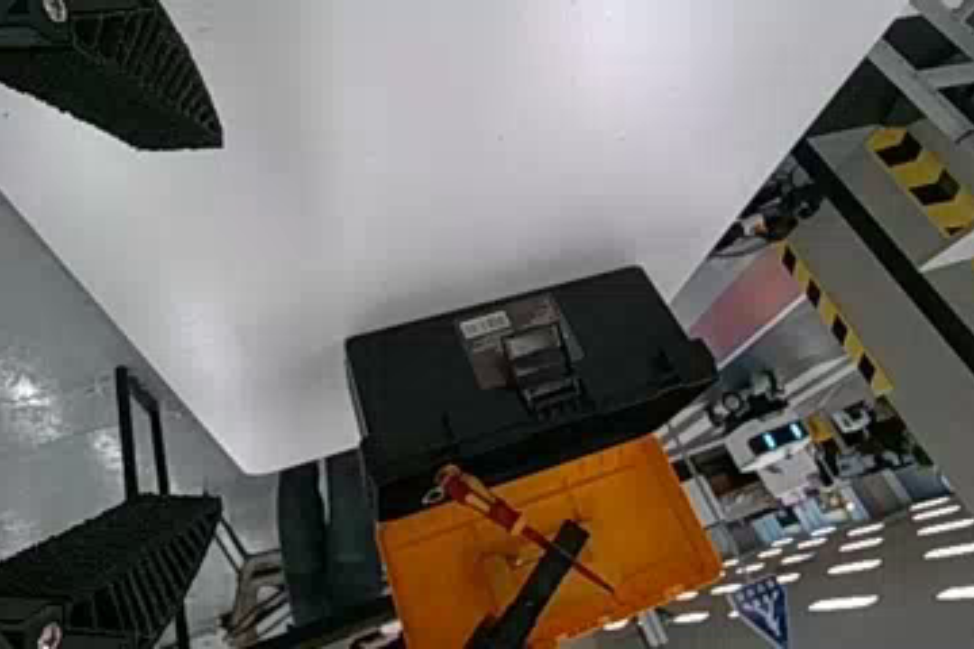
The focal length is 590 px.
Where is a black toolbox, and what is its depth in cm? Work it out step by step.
Location: (501, 385)
Endpoints: (364, 430), (702, 344)
Size in the image = sqrt((702 - 364)^2 + (430 - 344)^2) = 349 px
True size: about 33.7 cm
Distance from the camera = focal length * true size / size in the image = 590 * 33.7 / 349 = 57.0 cm
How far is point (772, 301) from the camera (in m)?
3.38
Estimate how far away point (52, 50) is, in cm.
13.7
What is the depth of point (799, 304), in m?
3.64
